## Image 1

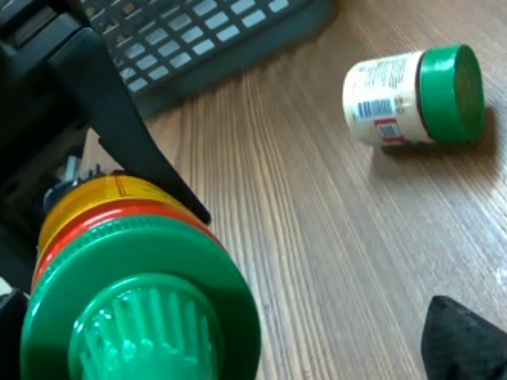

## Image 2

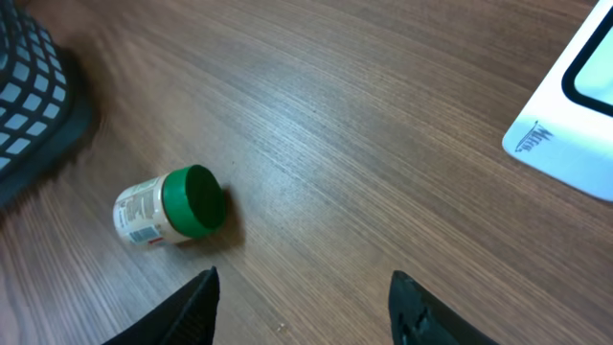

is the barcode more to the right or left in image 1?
right
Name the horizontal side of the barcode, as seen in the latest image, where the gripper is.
right
